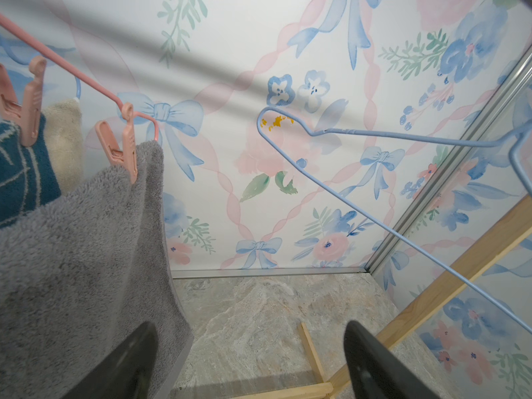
Tool frame: the pale pink plastic spring clothespin at (114, 150)'s up/down offset from the tool axis? No need to be exact.
Answer:
4cm up.
Which direction, left or right, aligns the end effector with the pale pink plastic spring clothespin at (114, 150)?
Answer:
Left.
Distance from the end of the fingers to the plain grey terry towel at (57, 258), please. No need to be exact.
Answer:
13cm.
Looking down the gripper's axis, how far ahead of the tips is the pale pink plastic spring clothespin at (114, 150)? No need to be exact.
Answer:
14cm.
